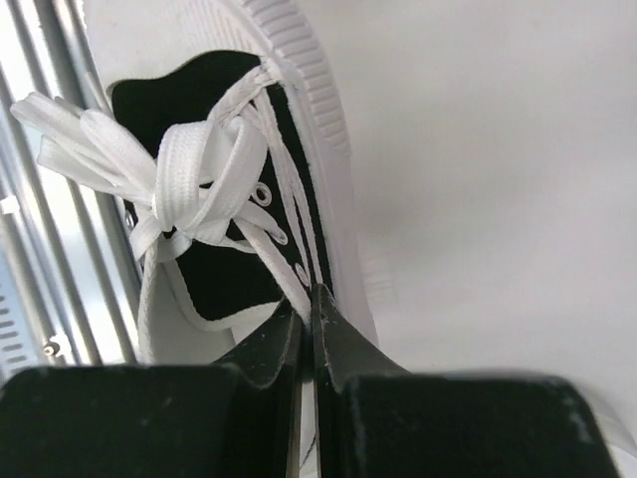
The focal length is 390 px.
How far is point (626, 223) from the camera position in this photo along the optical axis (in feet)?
0.94

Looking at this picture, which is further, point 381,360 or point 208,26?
point 208,26

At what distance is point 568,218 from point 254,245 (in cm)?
26.7

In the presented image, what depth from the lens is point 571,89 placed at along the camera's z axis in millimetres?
273

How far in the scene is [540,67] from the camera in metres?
0.27

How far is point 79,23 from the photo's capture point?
0.29m

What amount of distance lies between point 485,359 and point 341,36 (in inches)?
10.62

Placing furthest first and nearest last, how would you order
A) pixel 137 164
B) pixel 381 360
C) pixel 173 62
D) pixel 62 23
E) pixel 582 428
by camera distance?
pixel 62 23, pixel 173 62, pixel 137 164, pixel 381 360, pixel 582 428

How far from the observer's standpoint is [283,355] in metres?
0.08

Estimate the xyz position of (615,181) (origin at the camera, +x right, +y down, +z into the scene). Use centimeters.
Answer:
(21.7, -4.4, 28.2)

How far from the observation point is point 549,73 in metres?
0.27

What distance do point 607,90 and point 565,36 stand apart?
1.90 inches

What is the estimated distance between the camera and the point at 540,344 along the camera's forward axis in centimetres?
30.6

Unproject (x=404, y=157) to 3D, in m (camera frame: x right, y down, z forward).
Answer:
(0.064, -0.062, 0.288)

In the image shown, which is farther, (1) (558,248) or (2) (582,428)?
(1) (558,248)

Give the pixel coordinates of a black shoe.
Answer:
(230, 220)

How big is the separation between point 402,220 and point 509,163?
87 millimetres

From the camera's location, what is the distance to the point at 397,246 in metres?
0.30
